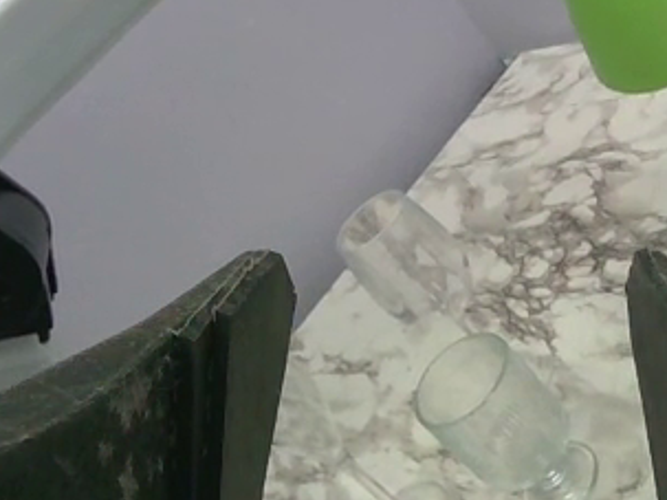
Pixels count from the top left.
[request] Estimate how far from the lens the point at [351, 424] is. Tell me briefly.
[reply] About 30.0 inches from the camera.
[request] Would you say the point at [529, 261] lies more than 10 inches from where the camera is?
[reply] Yes
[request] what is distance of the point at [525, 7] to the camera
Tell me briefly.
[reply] Depth: 40.9 inches.
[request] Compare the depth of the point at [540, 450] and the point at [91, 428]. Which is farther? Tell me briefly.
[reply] Farther: the point at [540, 450]
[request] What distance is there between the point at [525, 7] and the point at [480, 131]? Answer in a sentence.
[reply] It's about 7.0 inches.
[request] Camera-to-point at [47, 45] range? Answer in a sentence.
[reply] I'd say 17.5 inches.
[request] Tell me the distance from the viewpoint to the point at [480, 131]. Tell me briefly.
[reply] Roughly 39.4 inches from the viewpoint.
